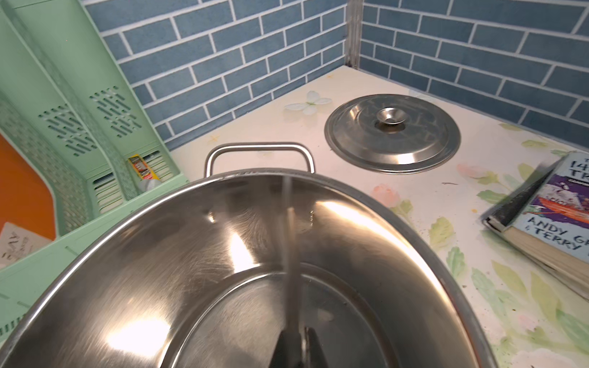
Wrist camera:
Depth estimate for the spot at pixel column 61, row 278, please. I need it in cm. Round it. around 16 centimeters
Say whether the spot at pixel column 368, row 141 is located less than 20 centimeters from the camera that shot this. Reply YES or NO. NO
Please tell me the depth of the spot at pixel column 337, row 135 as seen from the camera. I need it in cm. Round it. around 50 centimeters
